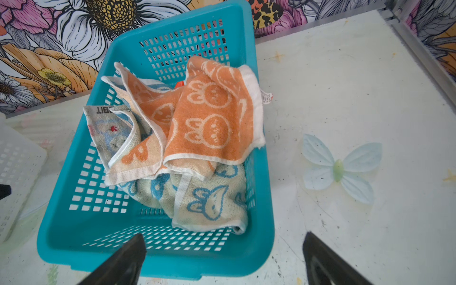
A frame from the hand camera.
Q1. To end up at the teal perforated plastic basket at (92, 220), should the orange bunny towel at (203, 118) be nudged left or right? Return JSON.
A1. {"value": "left"}

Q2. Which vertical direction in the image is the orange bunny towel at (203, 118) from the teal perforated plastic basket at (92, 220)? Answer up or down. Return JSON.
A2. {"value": "up"}

